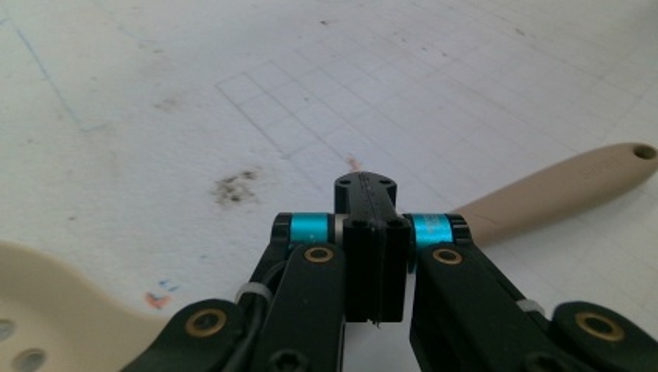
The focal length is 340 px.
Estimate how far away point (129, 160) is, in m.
0.161
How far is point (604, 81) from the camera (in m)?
0.217
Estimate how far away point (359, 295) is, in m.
0.078
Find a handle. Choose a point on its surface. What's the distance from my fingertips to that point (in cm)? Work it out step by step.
Where the fingertips would meet: pixel (357, 208), depth ≈ 11.4 cm
Handle: pixel (595, 175), depth ≈ 14.4 cm
Ahead = object depth − fingertip depth = 14.4 − 11.4 = 3.0 cm
Right of the fingertips ≈ 10.5 cm
Down from the fingertips ≈ -1.2 cm
Straight-line distance = √(ahead² + right² + down²) = √(3.0² + 10.5² + (-1.2)²) = 11.0 cm
